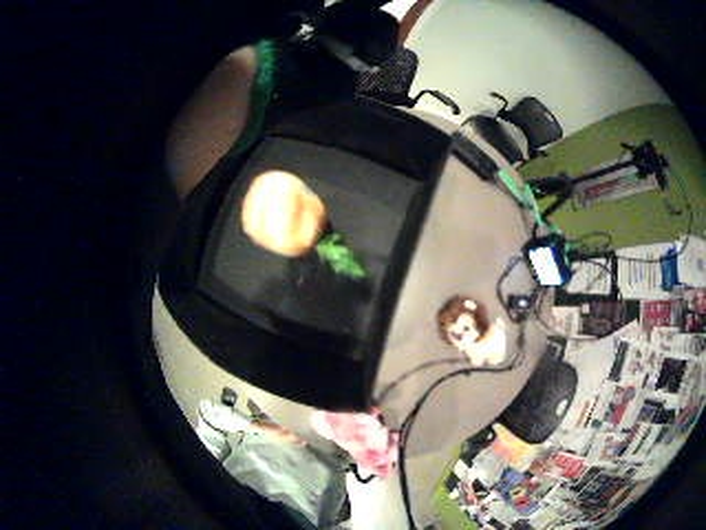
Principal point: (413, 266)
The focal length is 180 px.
In camera coordinates, pixel (x=422, y=288) has a depth of 0.325 metres.
From the viewpoint of this photo, pixel (x=261, y=285) is 0.221 metres away.
The camera depth at pixel (x=413, y=135) is 0.238 metres.
Between pixel (x=413, y=135) and pixel (x=261, y=285), the distance is 0.342 metres.
Pixel (x=351, y=126) sits 0.230 metres from the camera.
The photo places pixel (x=314, y=175) at a depth of 0.268 metres.
